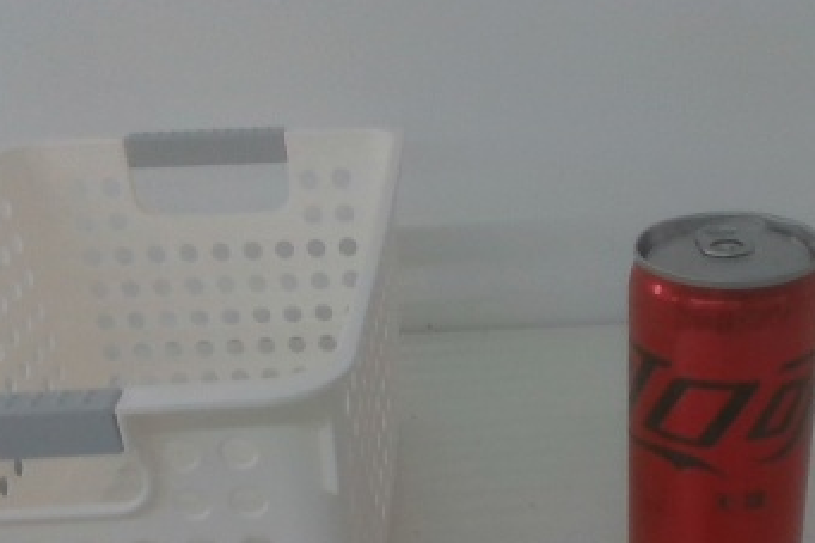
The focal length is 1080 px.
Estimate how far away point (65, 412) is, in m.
0.258
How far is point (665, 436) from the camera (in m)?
0.316
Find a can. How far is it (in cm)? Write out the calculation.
Location: (720, 446)
Edge pixels: (629, 447), (809, 447)
Size in pixels = 809 − 629 = 180 px
True size ≈ 5.3 cm
Distance from the camera = focal length × true size ÷ size in pixels = 1080 × 5.3 ÷ 180 = 31.8 cm
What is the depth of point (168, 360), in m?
0.529
